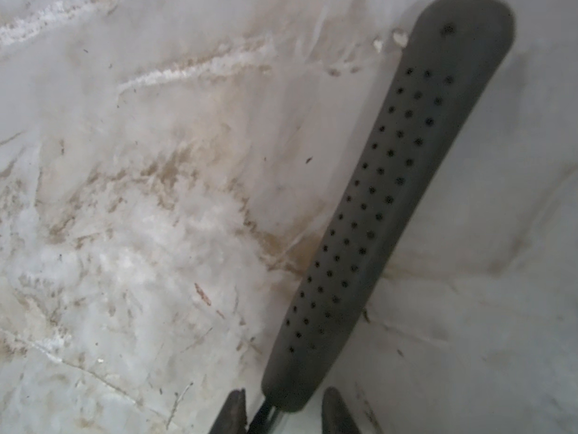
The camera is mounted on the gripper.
Taking depth into account, what's the distance between the spot at pixel column 561, row 92 and the spot at pixel column 545, row 358? Answer in millimeters. Just the number. 60
Taking depth into account, what's the distance between the spot at pixel column 161, row 23 and the spot at pixel column 2, row 184? Answer in millimeters. Just the number. 118
Taking depth into account, what's the distance between the spot at pixel column 411, row 224 and the spot at pixel column 315, row 246? Answer in millimeters. Just the number. 29
I'd like the distance from the camera to the spot at pixel column 315, row 246. Answer in millimeters. Just the number. 99
Now determine: the spot at pixel column 26, row 342 or the spot at pixel column 545, row 358, which is farther from the camera? spot at pixel column 26, row 342
Estimate the distance between the camera and the spot at pixel column 411, row 224. Answer in millimeters. Just the number. 89
At what distance from the camera does the spot at pixel column 2, row 184 appear? Answer in millimeters. Just the number. 159
